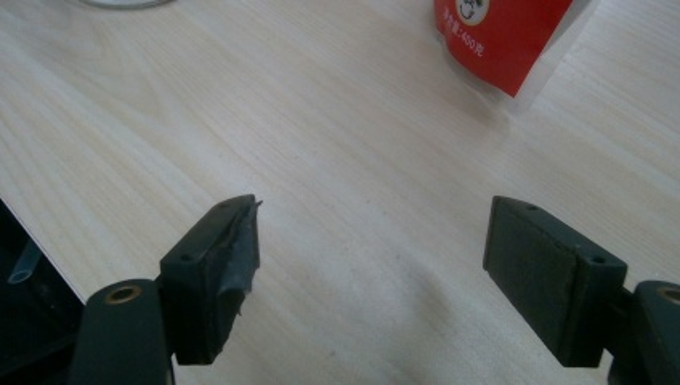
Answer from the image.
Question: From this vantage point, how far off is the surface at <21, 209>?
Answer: Roughly 5.0 inches from the viewpoint.

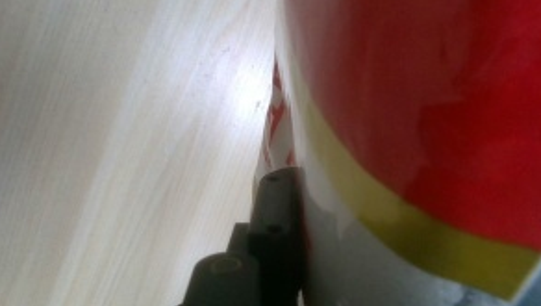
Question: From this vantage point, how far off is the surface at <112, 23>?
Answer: Roughly 6.8 inches from the viewpoint.

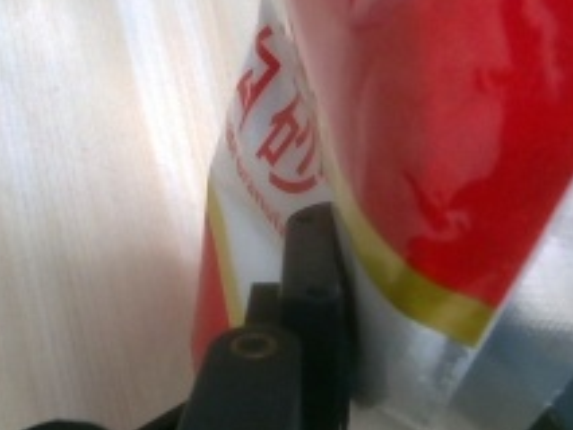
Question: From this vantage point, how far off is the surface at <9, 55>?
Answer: Roughly 7.9 inches from the viewpoint.

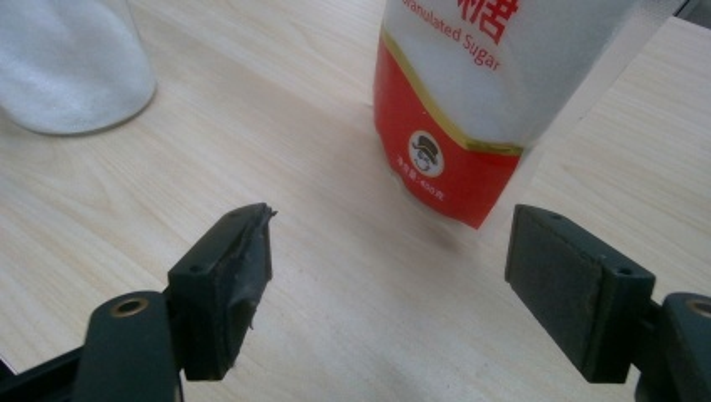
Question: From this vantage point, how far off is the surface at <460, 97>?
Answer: Roughly 5.5 inches from the viewpoint.

